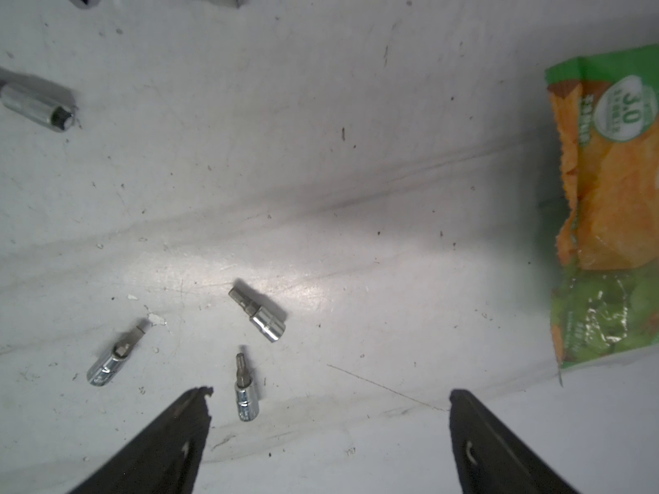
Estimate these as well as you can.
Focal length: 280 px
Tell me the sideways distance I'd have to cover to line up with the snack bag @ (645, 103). Probably 113 mm to the right.
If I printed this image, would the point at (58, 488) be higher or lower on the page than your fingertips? In the image, the point at (58, 488) appears lower than the fingertips.
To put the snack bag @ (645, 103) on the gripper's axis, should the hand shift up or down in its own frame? It's up.
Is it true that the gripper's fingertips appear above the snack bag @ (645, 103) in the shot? No.
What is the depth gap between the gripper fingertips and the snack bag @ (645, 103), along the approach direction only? It's 50 mm.
